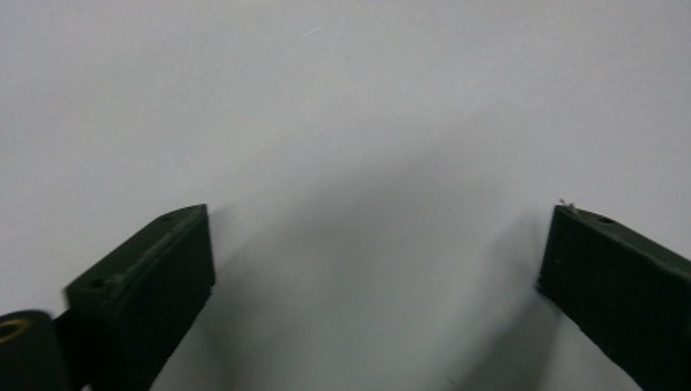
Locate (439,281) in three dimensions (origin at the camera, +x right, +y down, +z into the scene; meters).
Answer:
(0.028, 0.025, 0.105)

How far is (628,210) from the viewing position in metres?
0.11

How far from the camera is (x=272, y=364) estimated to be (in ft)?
0.32

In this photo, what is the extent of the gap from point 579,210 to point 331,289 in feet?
0.22

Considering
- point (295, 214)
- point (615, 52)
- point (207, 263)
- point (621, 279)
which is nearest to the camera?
point (621, 279)

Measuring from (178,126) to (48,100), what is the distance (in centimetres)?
5.6

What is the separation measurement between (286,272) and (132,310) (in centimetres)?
5.0

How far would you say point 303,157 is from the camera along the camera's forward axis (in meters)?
0.12

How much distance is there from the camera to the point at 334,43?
147 millimetres

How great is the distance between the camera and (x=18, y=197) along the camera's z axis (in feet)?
0.39

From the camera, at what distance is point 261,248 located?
0.11 metres

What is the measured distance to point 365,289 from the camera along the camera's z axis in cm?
10.4

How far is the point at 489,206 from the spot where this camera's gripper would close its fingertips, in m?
0.04

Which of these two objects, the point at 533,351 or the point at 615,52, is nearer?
the point at 533,351

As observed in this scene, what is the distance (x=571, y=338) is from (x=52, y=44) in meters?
0.22

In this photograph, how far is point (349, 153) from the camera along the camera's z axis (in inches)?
4.87

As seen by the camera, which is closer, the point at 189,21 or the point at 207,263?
the point at 207,263

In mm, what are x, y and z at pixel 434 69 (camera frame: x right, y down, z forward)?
(35, -50, 140)

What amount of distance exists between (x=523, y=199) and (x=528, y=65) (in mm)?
60

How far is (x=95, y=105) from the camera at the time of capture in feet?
0.44

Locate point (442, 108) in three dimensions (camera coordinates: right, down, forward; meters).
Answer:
(0.036, -0.033, 0.131)

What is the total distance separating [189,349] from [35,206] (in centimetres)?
7.5

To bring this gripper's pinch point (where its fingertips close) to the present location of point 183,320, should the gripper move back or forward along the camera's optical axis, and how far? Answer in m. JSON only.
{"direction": "back", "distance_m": 0.037}

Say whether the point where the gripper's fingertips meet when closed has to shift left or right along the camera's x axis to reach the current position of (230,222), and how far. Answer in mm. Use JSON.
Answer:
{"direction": "left", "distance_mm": 47}

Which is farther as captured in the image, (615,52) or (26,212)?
(615,52)

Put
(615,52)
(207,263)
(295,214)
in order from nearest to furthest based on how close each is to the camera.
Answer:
(207,263) → (295,214) → (615,52)

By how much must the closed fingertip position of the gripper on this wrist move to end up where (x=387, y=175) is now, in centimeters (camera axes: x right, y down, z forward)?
(0.4, -1.4, 0.6)
